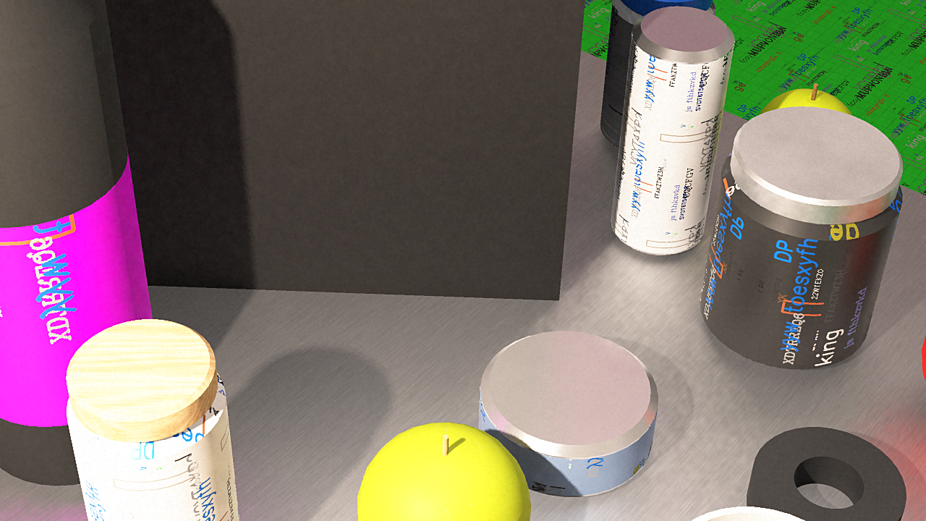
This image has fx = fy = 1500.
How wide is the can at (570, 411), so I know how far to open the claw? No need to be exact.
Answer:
About 3 in across.
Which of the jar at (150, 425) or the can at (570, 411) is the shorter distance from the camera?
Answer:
The jar, it seems.
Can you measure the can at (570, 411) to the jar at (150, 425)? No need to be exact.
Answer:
approx 9 in
